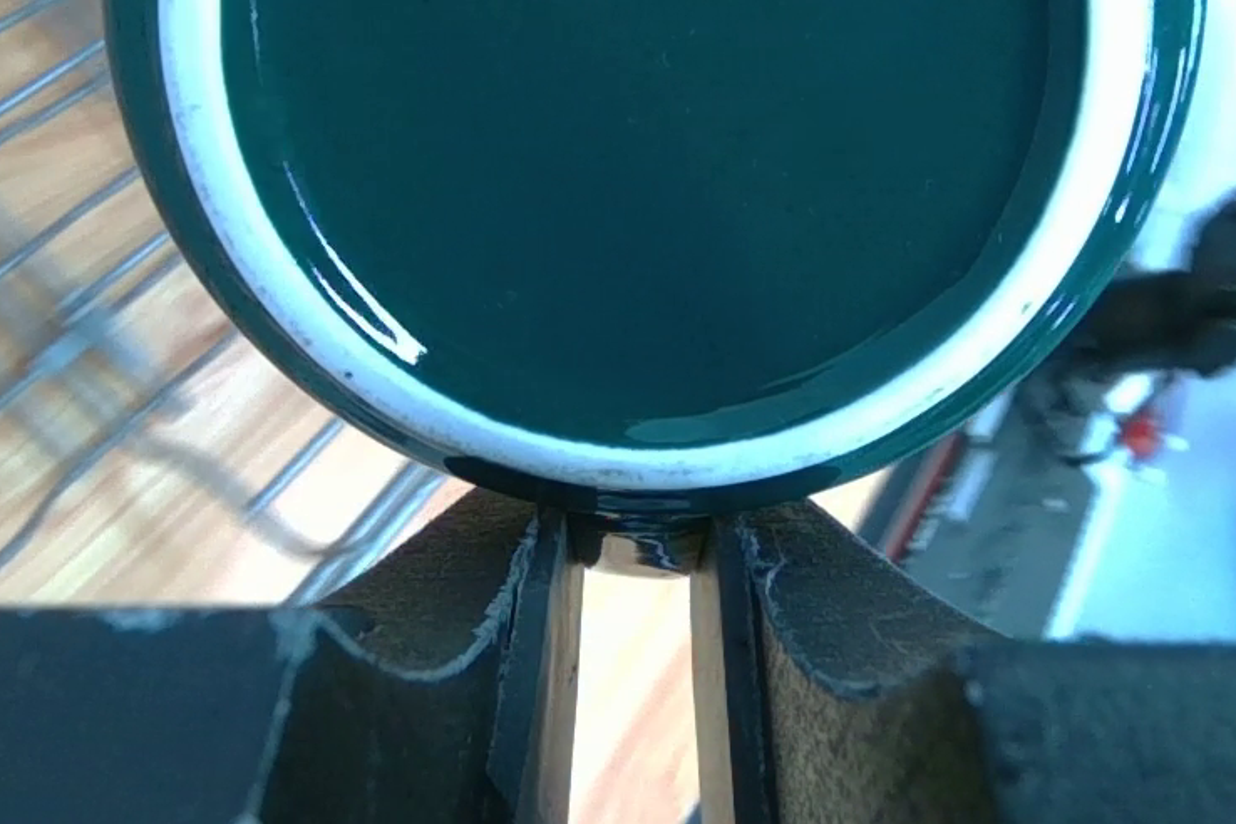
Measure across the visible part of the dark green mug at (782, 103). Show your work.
True size ~ 8.4 cm
Edges: (121, 103), (1189, 103)
Size in the image = 1189 - 121 = 1068 px
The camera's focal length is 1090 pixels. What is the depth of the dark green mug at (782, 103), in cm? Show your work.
Distance from the camera = focal length * true size / size in the image = 1090 * 8.4 / 1068 = 8.6 cm
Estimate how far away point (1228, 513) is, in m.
0.802
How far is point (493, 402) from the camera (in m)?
0.095
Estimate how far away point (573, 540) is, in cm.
9.8
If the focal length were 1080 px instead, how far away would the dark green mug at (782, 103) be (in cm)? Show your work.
Distance from the camera = focal length * true size / size in the image = 1080 * 8.4 / 1068 = 8.5 cm
